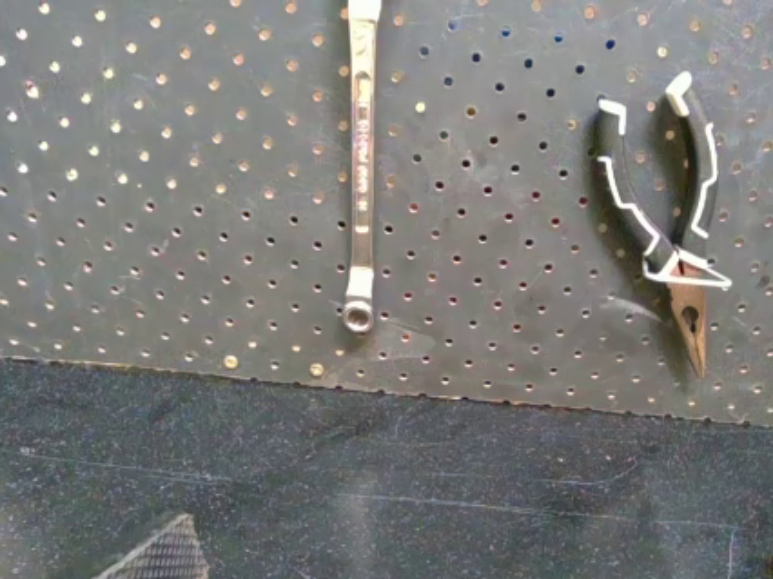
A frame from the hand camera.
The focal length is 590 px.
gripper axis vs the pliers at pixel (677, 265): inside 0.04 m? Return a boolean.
false

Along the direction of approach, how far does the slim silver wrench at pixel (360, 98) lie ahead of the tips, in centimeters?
22.9 cm

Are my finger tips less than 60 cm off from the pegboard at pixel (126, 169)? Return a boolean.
true

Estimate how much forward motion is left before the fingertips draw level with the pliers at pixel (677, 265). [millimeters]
229 mm

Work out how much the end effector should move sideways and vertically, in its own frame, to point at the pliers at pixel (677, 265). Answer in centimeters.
9.5 cm right / 3.5 cm down

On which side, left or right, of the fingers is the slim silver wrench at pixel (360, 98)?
left

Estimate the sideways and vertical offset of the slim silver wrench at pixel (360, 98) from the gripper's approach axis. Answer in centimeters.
6.8 cm left / 4.7 cm up

